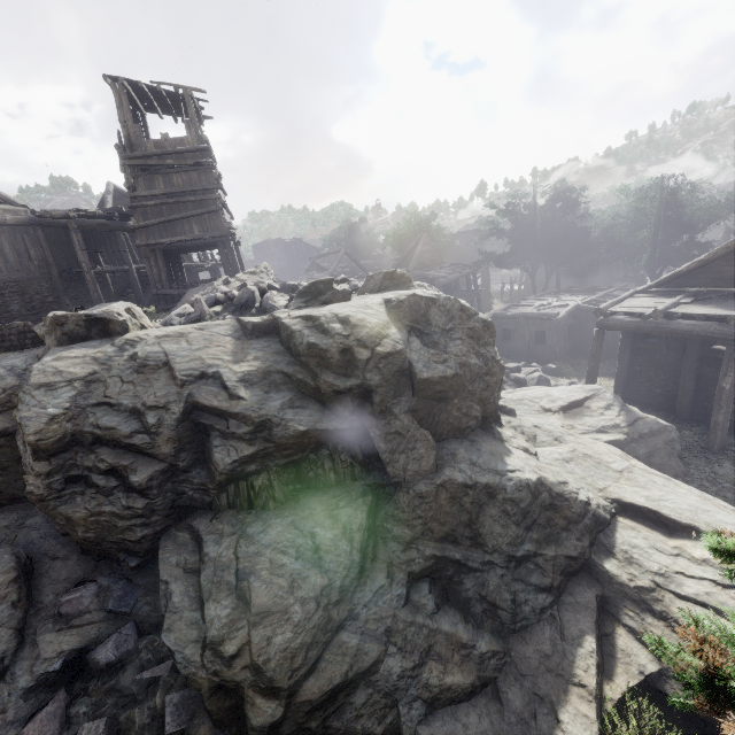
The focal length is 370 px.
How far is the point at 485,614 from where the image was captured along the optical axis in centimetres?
659

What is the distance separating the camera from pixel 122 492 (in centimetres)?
696

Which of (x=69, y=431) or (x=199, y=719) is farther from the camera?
(x=69, y=431)

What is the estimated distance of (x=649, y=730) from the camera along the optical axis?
5.52 m

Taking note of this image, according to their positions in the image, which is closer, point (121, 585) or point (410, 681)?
point (410, 681)

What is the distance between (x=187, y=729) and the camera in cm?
547

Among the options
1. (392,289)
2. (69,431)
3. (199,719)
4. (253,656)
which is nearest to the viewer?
(253,656)

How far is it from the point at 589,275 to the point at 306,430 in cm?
4692

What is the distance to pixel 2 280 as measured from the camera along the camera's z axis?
16312 millimetres

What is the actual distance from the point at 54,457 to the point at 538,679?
922cm

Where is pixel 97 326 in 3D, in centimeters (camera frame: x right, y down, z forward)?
(-644, -97, 875)

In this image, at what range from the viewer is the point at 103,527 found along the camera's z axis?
6.90 meters

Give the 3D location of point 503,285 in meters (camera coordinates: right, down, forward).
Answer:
(17.95, -10.83, 48.47)

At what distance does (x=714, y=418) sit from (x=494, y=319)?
1461 cm

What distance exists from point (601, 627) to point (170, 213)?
62.0 ft

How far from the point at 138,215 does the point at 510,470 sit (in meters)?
16.8

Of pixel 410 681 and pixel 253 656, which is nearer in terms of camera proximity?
pixel 253 656

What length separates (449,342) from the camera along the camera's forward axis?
856 cm

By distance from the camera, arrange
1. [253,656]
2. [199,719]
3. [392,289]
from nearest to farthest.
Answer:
[253,656], [199,719], [392,289]

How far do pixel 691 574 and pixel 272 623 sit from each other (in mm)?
7379

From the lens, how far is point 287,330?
7793 millimetres

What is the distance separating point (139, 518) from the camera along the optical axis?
6828 mm

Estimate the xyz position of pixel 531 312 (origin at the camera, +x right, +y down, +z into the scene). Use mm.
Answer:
(10507, -3502, 23594)
